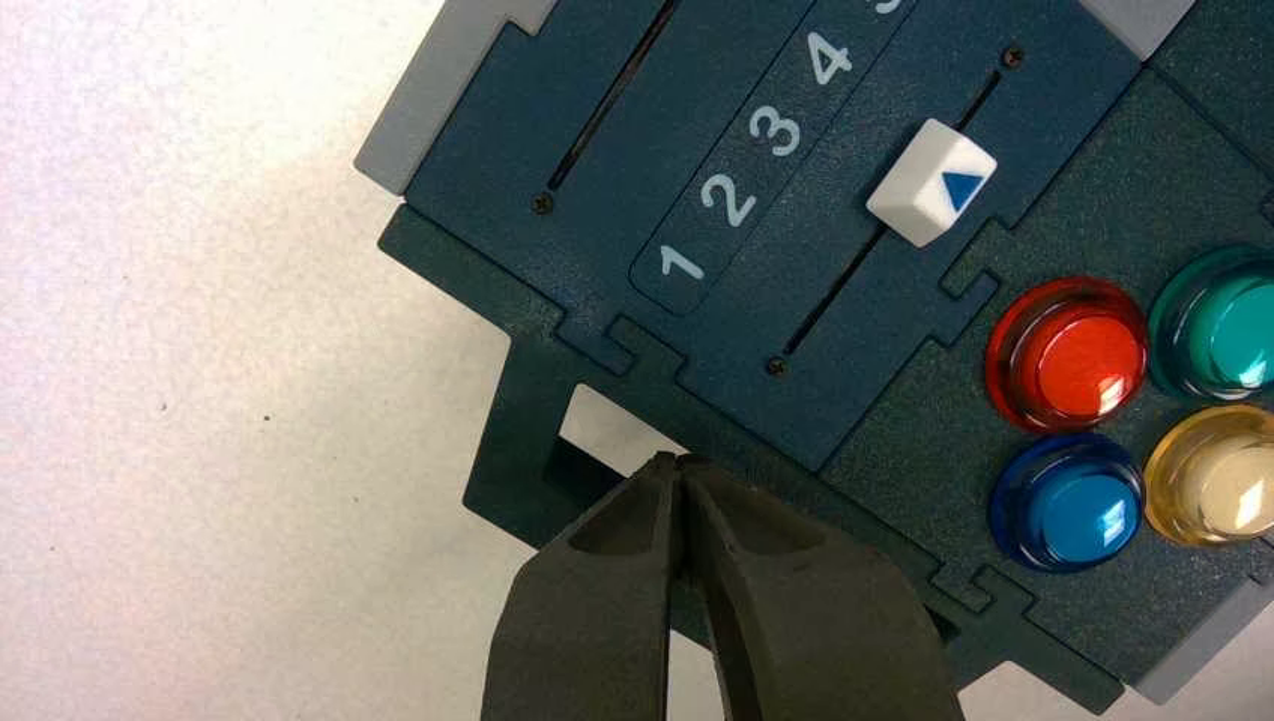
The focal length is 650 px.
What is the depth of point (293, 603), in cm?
16.8
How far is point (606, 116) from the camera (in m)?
0.109
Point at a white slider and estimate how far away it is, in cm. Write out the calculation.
Location: (932, 182)
Edges: (898, 159), (965, 209)
Apparent size = sqrt((965 - 898)**2 + (209 - 159)**2) = 84 px
Physical size ~ 1.4 cm
Depth = focal length * physical size / apparent size = 650 * 1.4 / 84 = 10.8 cm
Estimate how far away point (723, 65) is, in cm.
10.9
